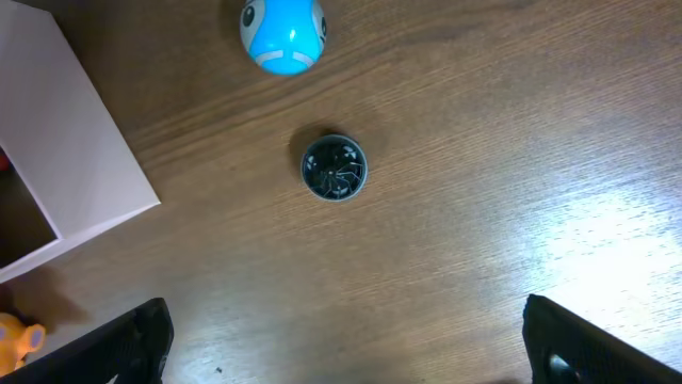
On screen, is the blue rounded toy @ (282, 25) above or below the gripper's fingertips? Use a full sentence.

In the image, the blue rounded toy @ (282, 25) is above the gripper's fingertips.

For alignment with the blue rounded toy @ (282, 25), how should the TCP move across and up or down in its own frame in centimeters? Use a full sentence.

Before approaching the blue rounded toy @ (282, 25), the arm must first move 3.6cm to the left and 7.6cm up.

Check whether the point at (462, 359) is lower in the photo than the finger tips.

Yes.

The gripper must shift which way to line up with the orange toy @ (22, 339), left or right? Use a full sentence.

To reach the orange toy @ (22, 339), the hand has to go left.

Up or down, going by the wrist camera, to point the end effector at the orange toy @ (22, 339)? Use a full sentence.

In the camera picture, the vertical way to aim at the orange toy @ (22, 339) is down.

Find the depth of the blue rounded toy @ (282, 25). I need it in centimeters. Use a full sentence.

The blue rounded toy @ (282, 25) is at a depth of 22.0cm.

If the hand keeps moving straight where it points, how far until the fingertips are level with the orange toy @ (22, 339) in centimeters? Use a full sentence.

Looking down the gripper's axis, the fingertips are behind the orange toy @ (22, 339) by 19.0cm.

